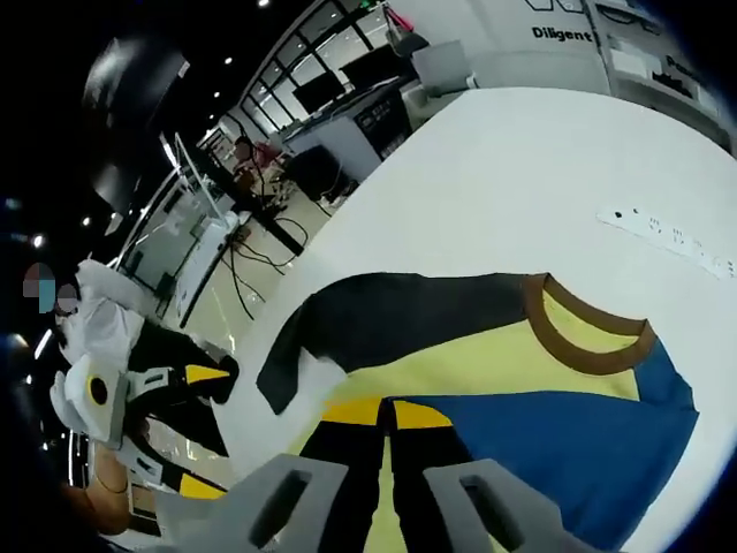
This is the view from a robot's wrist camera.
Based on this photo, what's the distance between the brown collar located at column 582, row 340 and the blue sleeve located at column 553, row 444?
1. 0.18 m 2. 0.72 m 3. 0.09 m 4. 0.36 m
3. 0.09 m
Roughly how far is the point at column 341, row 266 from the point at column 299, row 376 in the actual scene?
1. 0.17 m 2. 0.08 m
1. 0.17 m
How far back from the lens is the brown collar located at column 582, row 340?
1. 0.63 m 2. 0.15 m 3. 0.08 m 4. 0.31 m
2. 0.15 m
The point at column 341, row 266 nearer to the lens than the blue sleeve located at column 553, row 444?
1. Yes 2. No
2. No
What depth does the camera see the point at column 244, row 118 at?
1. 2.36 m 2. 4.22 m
2. 4.22 m
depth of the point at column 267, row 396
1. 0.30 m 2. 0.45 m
1. 0.30 m
